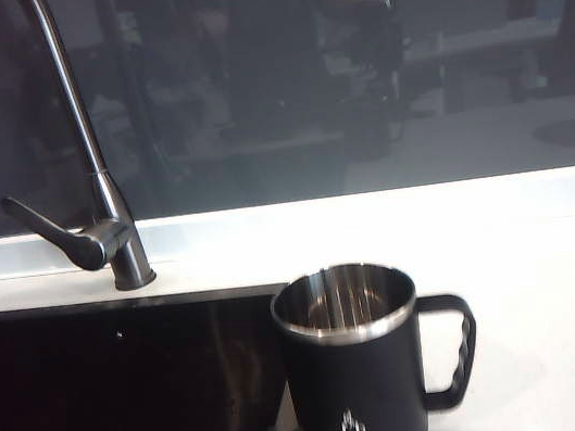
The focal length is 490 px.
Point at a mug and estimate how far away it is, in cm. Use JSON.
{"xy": [347, 318], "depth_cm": 31.7}
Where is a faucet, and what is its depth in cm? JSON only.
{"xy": [111, 240], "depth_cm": 53.7}
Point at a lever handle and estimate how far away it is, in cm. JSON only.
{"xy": [91, 248], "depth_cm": 51.4}
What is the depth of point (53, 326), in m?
0.537
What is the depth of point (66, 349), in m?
0.547
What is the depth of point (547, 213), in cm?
60.9
